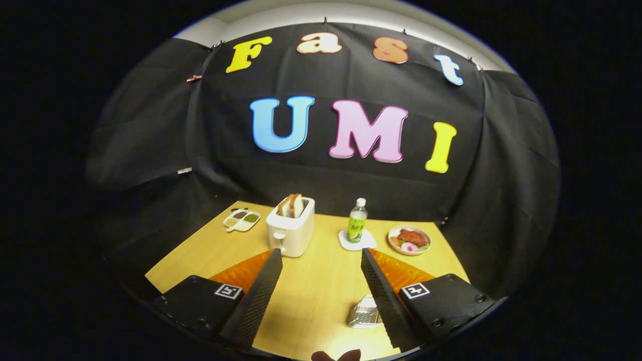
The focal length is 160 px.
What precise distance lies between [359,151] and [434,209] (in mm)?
625

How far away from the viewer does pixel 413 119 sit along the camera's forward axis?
66.8 cm

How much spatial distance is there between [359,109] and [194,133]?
1.075m

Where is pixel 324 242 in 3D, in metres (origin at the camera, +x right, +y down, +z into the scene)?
(-0.003, 0.258, 0.636)

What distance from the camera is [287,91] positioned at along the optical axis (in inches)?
26.58

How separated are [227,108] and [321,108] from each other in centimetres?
56.9

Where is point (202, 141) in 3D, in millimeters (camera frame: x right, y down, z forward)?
(-827, -355, 835)

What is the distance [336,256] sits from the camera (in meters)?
0.544

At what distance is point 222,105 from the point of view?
729 mm

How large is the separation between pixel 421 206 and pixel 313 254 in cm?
68.9

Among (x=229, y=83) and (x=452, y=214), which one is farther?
(x=452, y=214)

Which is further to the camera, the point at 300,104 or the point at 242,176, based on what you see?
the point at 242,176

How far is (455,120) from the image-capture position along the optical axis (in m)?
0.628

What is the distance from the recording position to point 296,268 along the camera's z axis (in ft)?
1.562

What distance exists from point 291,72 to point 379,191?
0.864 m

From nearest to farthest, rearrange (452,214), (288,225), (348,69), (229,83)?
(288,225)
(348,69)
(229,83)
(452,214)

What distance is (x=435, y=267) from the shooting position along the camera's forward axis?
41.9 cm

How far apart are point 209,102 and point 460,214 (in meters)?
1.855

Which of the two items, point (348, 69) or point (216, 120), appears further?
point (216, 120)

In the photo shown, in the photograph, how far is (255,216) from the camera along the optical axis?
30.32 inches

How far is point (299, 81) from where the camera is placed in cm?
64.9

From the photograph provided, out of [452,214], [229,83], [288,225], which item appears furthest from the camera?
[452,214]

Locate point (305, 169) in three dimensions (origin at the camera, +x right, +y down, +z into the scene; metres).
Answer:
(-0.104, -0.105, 0.831)
